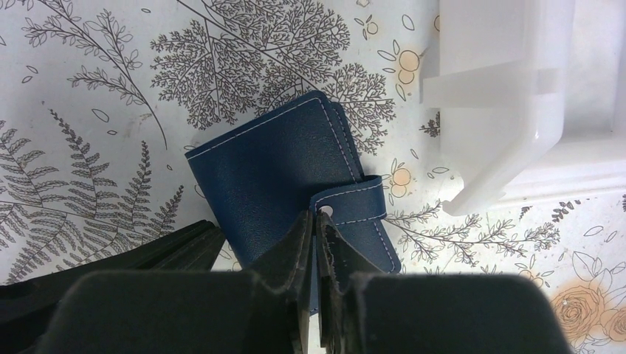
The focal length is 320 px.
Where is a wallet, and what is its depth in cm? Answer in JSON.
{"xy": [279, 169], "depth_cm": 15.1}
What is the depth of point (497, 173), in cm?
11.0
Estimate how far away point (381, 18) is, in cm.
15.3
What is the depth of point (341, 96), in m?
0.160
